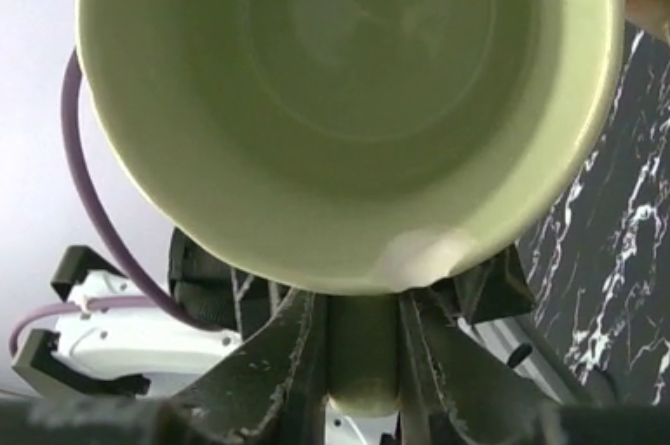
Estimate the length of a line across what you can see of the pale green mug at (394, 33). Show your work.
Actual size: about 8.5 cm
Edges: (79, 33), (620, 33)
Apparent size = 620 - 79 = 541 px
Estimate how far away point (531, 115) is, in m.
0.127
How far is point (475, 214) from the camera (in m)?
0.127
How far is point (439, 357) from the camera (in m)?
0.094
